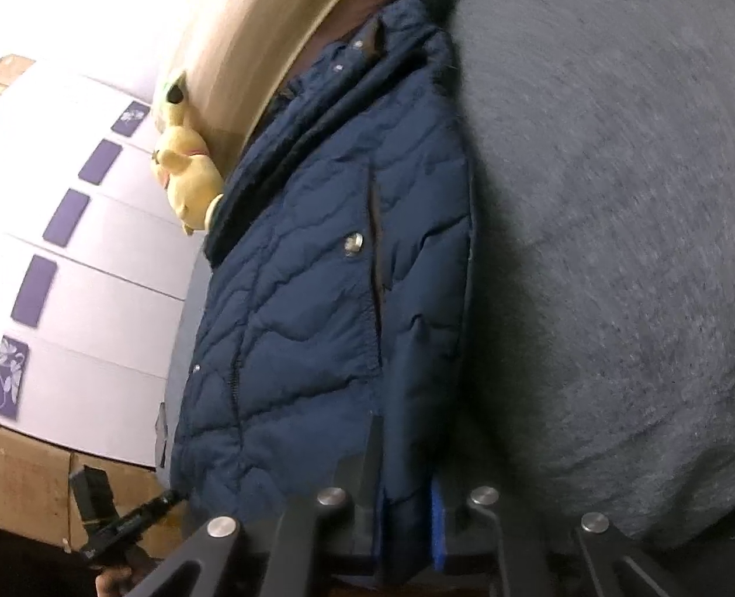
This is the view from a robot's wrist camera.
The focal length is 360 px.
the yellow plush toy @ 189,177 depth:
74.9cm.
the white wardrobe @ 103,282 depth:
132.8cm.
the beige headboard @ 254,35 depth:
59.4cm.
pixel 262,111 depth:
77.3cm.
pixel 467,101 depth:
20.2cm.
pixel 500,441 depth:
11.4cm.
